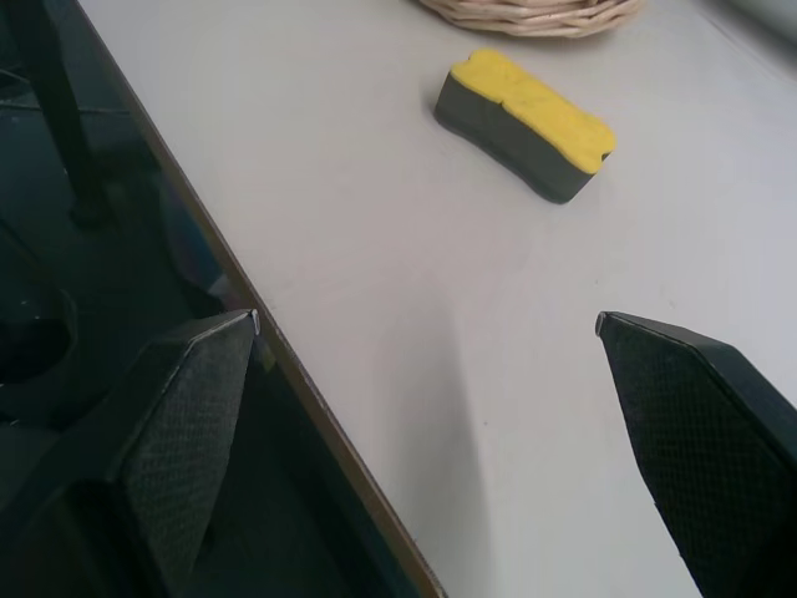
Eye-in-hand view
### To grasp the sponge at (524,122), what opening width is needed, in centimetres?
Approximately 3.7cm

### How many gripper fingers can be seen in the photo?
Two fingers

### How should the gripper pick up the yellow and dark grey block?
Gently, across its narrow width

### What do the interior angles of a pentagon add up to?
The interior angles of a pentagon add up to 540 degrees.

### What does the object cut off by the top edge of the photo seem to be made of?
It seems to be made of woven wicker or a similar plant fibre.

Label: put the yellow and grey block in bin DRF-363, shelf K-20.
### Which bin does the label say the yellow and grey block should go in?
Bin DRF-363

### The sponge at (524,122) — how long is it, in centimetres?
Approximately 7.2cm

